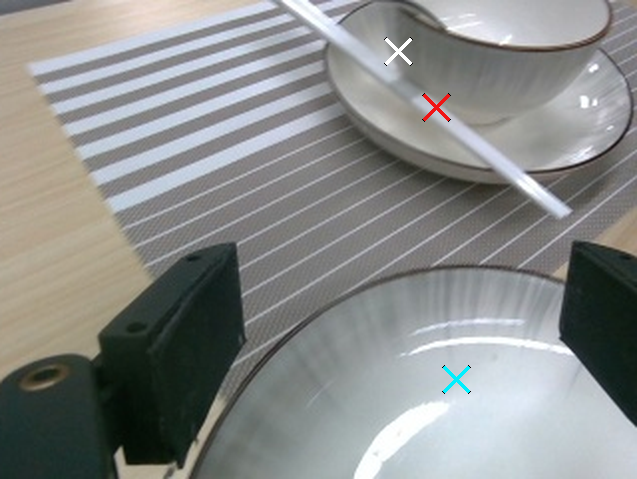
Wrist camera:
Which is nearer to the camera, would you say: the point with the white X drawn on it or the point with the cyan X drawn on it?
the point with the cyan X drawn on it
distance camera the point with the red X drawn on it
about 217 millimeters
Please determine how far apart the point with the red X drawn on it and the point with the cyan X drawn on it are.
about 135 millimeters
